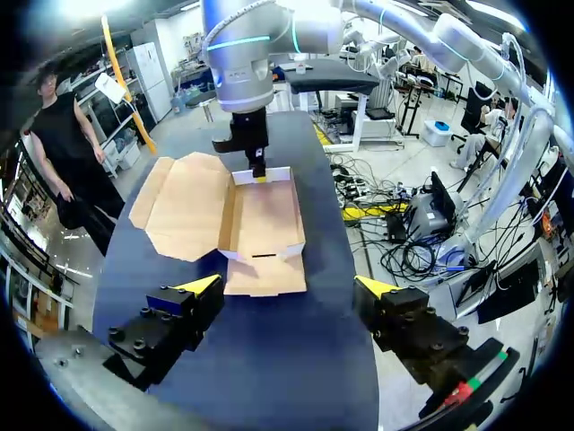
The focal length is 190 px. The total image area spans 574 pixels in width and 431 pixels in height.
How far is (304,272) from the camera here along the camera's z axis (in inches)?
12.81

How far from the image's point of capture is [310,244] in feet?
1.18

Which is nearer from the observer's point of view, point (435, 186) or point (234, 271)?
point (234, 271)

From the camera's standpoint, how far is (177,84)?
320.8 cm

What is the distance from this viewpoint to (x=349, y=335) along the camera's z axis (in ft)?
0.82

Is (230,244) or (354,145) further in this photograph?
(354,145)

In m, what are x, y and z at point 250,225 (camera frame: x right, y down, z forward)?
(-0.079, 0.032, 0.390)

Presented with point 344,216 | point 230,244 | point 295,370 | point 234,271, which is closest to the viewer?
point 295,370

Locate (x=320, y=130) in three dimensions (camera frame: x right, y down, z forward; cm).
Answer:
(35.3, -88.1, 194.3)

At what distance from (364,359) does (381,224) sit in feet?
3.35

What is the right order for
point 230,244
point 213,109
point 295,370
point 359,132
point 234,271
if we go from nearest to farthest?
1. point 295,370
2. point 234,271
3. point 230,244
4. point 359,132
5. point 213,109

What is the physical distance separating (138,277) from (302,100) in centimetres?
142.7

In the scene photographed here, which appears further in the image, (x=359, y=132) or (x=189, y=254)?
(x=359, y=132)

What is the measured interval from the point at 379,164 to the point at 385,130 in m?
0.41

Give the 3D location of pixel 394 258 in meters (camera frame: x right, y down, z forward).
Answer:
(0.614, 0.276, 0.956)

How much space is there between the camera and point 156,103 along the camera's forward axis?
2.80 meters

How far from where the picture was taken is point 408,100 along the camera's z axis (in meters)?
1.46

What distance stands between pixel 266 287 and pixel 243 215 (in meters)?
0.17

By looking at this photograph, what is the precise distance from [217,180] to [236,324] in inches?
11.71

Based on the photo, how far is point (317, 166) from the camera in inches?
19.28

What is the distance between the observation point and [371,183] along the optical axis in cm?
148.1

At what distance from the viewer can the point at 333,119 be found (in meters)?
1.93

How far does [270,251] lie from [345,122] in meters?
1.95
